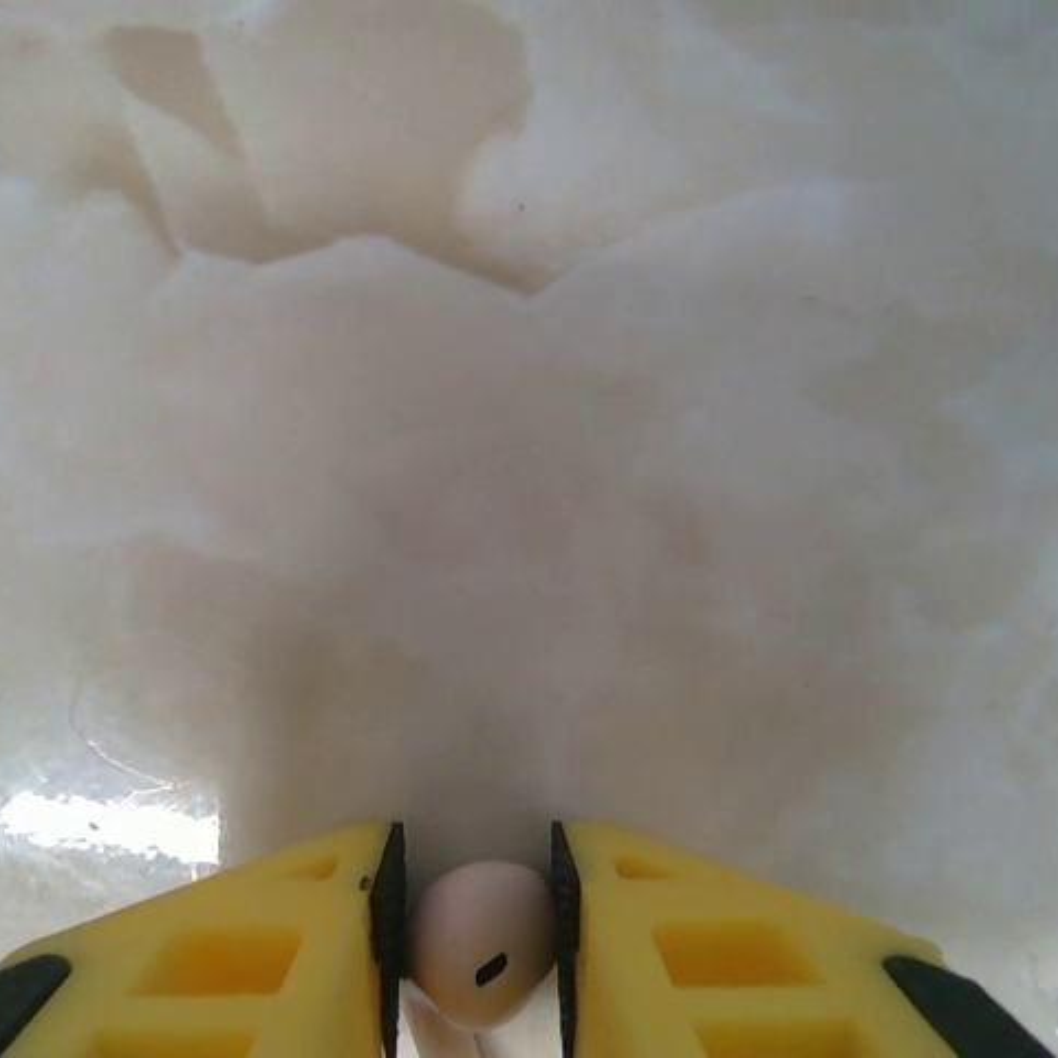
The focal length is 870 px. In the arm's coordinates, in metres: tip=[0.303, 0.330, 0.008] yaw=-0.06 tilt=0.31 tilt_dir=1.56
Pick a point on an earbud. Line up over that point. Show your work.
Earbud: at (481, 924)
Where the gripper would land: (480, 865)
Gap right in the image: about 0.000 m
Gap up in the image: about -0.002 m
Image right, in the arm's axes = (cos(yaw), sin(yaw)) = (cos(-0.06), sin(-0.06)) = (0.998, -0.060)
Image up, in the arm's axes = (-sin(yaw), cos(yaw)) = (0.060, 0.998)
Move = gap right * image right + gap up * image up = 0.000 * (0.998, -0.060) + (-0.002) * (0.060, 0.998) = (0.000, -0.002) m
Goal = tip + move = (0.303, 0.330) + (0.000, -0.002) = (0.303, 0.328) m
Length of the move = sqrt(0.000^2 + (-0.002)^2) = 0.002 m
Lined up already (within 0.02 m)? 0.002 < 0.02, so yes
